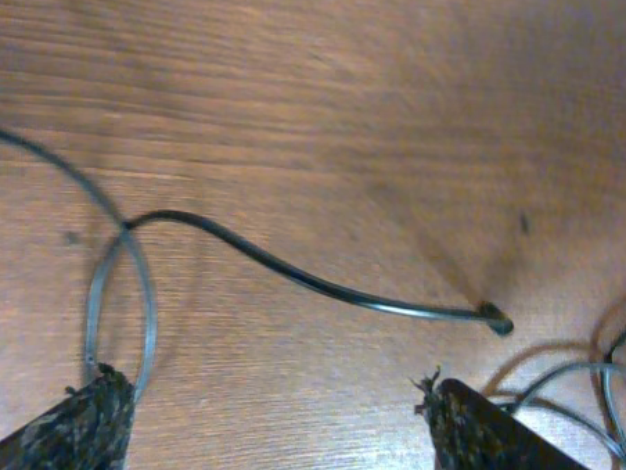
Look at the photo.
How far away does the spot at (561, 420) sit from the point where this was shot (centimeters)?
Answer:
roughly 21.7 centimeters
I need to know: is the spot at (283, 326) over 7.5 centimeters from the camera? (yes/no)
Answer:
yes
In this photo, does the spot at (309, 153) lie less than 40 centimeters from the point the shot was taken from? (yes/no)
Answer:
yes
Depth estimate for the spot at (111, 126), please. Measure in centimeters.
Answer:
roughly 16.3 centimeters
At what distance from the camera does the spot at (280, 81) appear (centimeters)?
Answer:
roughly 17.7 centimeters
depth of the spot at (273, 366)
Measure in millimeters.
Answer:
roughly 183 millimeters
